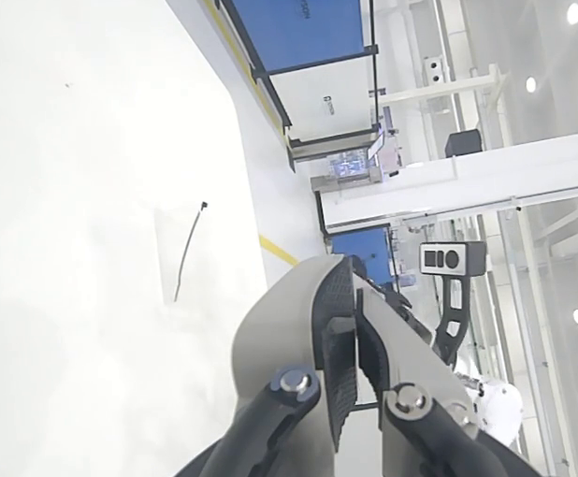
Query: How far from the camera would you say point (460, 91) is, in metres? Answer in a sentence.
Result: It's roughly 4.05 meters from the lens.
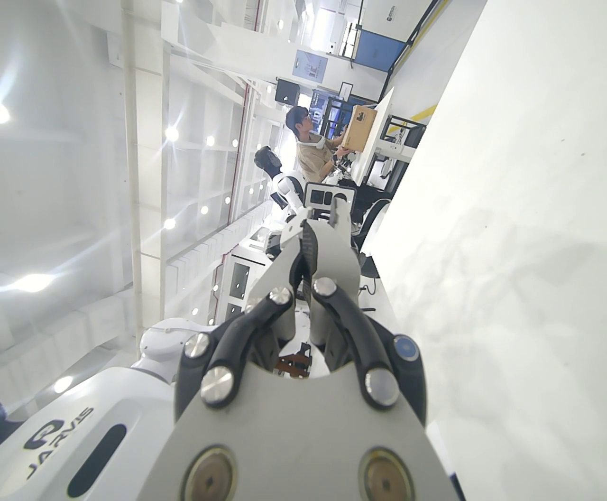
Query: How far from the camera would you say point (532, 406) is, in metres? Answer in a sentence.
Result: It's roughly 0.15 meters from the lens.
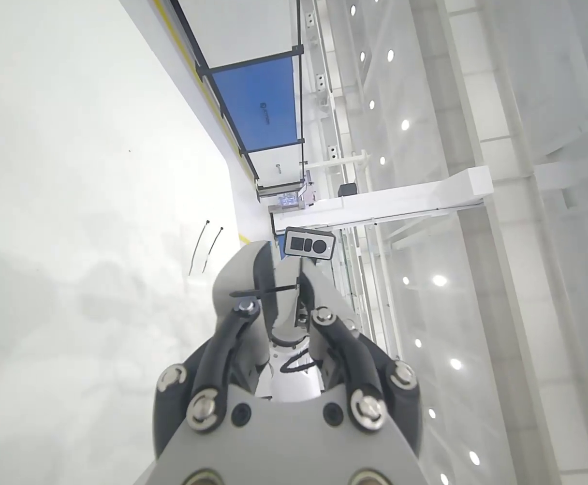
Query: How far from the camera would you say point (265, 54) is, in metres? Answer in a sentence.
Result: It's roughly 1.28 meters from the lens.
